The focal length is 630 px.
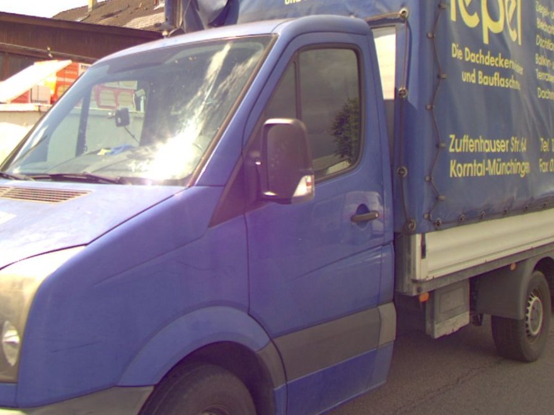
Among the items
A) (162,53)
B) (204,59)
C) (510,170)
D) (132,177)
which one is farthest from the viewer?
(510,170)

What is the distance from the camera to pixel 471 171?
3969 millimetres

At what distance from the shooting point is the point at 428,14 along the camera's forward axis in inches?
141

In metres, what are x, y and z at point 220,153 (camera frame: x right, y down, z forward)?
(-0.24, -0.21, 2.58)

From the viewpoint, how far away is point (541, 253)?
518 cm

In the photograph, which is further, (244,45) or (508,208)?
(508,208)

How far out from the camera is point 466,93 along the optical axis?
12.8 ft

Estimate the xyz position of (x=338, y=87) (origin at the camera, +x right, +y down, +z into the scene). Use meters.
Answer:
(0.35, -0.67, 3.70)

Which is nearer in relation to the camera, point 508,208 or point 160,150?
point 160,150

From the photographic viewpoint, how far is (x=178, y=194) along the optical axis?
2.37 m

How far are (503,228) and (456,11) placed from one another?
4.87 ft

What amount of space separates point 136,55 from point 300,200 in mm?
1243

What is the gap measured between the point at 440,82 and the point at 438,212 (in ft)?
2.30

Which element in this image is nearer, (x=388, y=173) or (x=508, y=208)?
(x=388, y=173)

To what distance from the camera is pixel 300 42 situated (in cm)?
301

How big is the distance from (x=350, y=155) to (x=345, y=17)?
0.69 metres

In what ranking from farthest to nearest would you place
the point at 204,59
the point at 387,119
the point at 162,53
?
1. the point at 387,119
2. the point at 204,59
3. the point at 162,53

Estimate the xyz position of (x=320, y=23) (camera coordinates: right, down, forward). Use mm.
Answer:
(209, -876, 3144)

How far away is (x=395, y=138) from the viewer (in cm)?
372

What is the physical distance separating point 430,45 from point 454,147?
0.59 metres

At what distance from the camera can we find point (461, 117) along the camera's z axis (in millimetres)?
3855

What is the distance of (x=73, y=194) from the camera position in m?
2.46

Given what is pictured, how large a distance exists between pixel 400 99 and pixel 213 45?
1166 mm
